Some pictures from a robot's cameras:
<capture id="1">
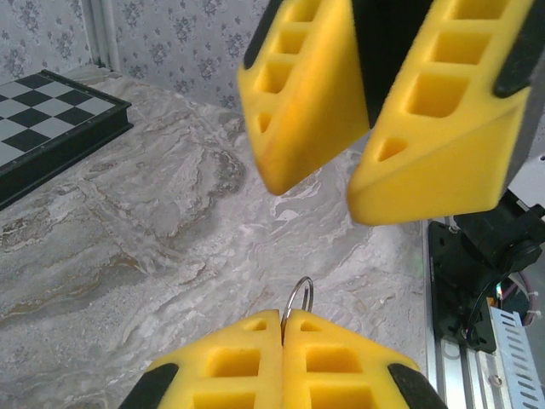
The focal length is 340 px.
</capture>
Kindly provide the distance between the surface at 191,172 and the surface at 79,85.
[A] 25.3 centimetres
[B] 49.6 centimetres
A
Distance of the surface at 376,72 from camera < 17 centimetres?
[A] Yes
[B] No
A
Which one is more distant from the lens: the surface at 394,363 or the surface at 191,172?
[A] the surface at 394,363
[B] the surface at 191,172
B
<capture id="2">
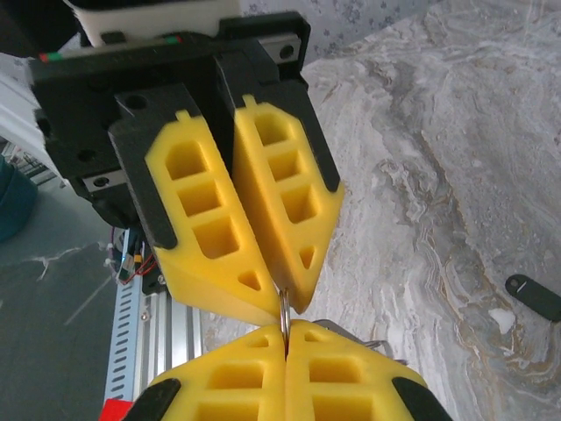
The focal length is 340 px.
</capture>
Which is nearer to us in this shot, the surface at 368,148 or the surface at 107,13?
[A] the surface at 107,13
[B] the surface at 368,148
A
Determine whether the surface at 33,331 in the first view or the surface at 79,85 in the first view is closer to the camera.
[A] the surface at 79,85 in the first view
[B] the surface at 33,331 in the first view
B
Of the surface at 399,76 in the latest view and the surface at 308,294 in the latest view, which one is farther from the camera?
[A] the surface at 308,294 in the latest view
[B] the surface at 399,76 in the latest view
B
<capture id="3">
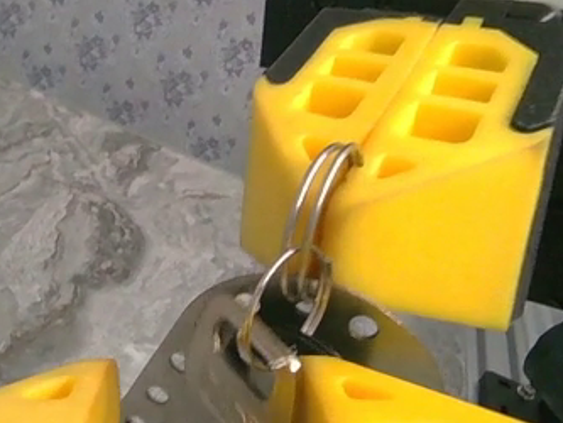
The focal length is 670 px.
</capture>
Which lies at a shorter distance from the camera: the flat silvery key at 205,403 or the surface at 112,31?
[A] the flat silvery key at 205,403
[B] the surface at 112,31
A
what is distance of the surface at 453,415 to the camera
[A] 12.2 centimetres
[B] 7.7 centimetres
B
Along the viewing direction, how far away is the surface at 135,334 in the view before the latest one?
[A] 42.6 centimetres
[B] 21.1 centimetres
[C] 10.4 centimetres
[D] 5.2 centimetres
A
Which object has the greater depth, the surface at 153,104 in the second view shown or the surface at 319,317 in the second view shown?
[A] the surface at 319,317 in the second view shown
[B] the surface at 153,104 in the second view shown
A
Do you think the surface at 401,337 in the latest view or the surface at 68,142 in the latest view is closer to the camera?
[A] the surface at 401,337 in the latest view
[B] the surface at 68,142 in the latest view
A
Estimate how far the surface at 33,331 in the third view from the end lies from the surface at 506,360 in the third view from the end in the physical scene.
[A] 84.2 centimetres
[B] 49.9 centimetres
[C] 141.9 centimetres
B
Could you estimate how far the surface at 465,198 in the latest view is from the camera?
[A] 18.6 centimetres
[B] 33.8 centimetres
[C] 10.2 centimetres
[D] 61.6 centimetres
C
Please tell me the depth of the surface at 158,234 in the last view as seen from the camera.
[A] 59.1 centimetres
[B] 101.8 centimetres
A
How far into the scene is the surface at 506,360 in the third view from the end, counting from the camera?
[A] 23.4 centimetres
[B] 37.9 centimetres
B
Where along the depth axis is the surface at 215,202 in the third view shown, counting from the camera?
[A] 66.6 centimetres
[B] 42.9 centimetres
A
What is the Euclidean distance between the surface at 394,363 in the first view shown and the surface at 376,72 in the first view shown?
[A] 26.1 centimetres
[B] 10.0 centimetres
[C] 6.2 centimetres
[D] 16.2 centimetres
B
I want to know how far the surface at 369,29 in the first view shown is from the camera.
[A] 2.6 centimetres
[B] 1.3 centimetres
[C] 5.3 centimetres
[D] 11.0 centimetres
D
